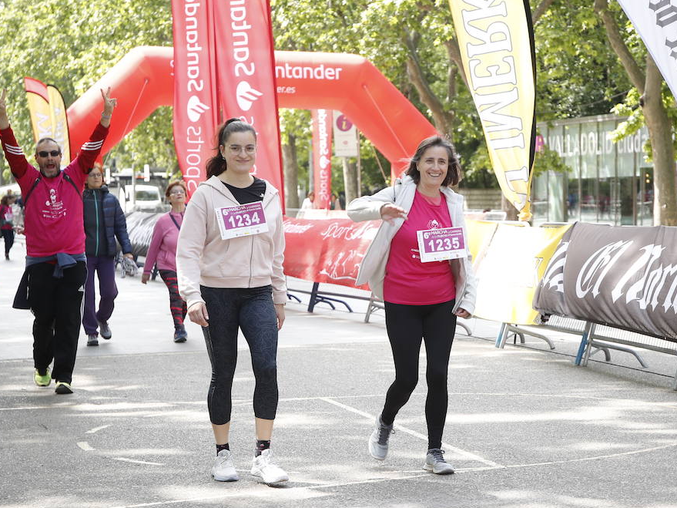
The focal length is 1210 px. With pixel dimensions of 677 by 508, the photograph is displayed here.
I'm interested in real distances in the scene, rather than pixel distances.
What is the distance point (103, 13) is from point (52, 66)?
8.25 meters

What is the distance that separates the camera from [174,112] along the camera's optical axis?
1519cm

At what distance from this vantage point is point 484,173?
54.3m

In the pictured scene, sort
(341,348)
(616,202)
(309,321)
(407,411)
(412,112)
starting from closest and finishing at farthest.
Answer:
(407,411) < (341,348) < (309,321) < (412,112) < (616,202)

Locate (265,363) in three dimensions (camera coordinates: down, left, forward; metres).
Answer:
(0.57, 0.38, 6.33)

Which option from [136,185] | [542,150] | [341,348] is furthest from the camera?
[136,185]

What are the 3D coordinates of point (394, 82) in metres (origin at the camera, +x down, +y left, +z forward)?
(-5.07, -1.66, 35.73)

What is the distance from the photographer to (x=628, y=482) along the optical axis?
6304 millimetres

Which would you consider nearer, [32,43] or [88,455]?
[88,455]

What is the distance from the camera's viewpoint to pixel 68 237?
9.47 meters

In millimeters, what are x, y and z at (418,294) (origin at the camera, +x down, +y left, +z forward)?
(217, -434, 6530)

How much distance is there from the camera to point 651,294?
987cm

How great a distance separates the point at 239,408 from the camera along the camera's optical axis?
8.82m

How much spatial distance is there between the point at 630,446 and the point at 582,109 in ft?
138

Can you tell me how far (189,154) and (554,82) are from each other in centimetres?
3128

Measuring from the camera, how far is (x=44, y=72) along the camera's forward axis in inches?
1983

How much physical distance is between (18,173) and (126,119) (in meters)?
9.94

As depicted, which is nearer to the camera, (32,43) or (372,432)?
(372,432)

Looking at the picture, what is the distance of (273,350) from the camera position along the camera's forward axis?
6.37 metres

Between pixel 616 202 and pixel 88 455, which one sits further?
pixel 616 202

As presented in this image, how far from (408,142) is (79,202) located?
11.9 meters

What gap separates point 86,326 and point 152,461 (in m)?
6.23

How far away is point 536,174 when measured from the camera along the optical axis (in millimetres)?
34516
